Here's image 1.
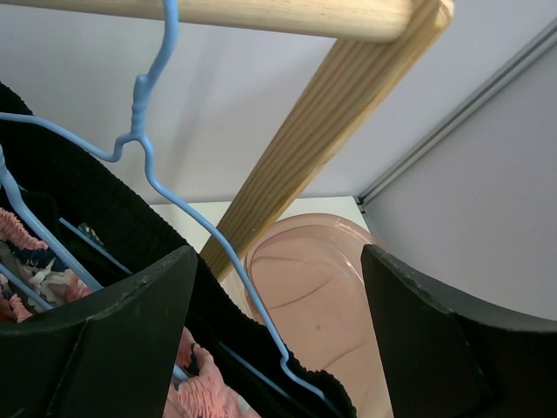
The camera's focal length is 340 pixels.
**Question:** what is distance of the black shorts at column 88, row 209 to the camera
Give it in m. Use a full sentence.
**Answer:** The camera's distance to the black shorts at column 88, row 209 comes out to 0.235 m.

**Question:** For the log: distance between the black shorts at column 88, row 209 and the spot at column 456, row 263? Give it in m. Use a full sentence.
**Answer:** From the black shorts at column 88, row 209 to the spot at column 456, row 263 it is 0.826 m.

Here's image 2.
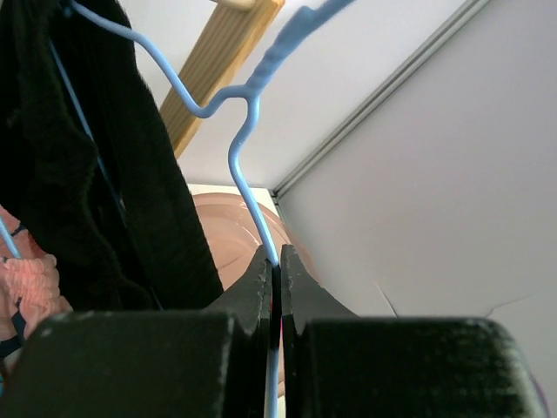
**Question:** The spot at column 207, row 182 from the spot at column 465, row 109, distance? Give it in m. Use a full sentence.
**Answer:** The Euclidean distance from the spot at column 207, row 182 to the spot at column 465, row 109 measures 0.656 m.

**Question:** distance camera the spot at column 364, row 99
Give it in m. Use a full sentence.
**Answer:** The camera is separated from the spot at column 364, row 99 by 0.885 m.

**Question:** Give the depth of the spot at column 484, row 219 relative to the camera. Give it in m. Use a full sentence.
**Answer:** Relative to the camera, the spot at column 484, row 219 sits at a depth of 0.714 m.

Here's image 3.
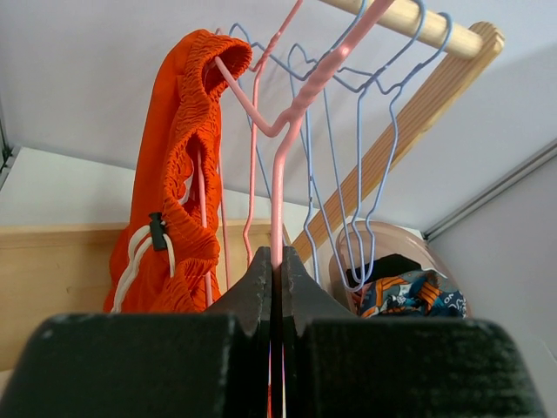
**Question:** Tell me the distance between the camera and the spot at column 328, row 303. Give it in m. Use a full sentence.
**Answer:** From the viewpoint of this photo, the spot at column 328, row 303 is 0.084 m away.

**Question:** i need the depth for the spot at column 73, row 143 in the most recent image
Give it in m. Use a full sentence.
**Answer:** The depth of the spot at column 73, row 143 in the most recent image is 0.699 m.

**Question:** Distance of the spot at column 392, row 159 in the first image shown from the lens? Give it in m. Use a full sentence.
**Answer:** Seen from the camera, the spot at column 392, row 159 in the first image shown lies at a depth of 0.896 m.

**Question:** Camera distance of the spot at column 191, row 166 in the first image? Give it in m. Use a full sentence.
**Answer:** The distance between the lens and the spot at column 191, row 166 in the first image is 0.633 m.

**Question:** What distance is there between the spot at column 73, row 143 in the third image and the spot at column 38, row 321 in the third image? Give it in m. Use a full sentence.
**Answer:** The 3D distance between the spot at column 73, row 143 in the third image and the spot at column 38, row 321 in the third image comes to 0.364 m.

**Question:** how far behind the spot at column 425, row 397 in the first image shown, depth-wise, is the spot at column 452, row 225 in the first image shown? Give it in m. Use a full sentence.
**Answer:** The spot at column 452, row 225 in the first image shown is farther from the camera than the spot at column 425, row 397 in the first image shown by 0.741 m.

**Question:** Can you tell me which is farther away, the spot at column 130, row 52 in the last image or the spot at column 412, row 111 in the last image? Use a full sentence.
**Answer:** Looking at the spot at column 130, row 52 in the last image and the spot at column 412, row 111 in the last image, the one further back is the spot at column 130, row 52 in the last image.

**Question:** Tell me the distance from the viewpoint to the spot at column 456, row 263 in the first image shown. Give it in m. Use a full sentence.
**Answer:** Relative to the camera, the spot at column 456, row 263 in the first image shown sits at a depth of 0.827 m.

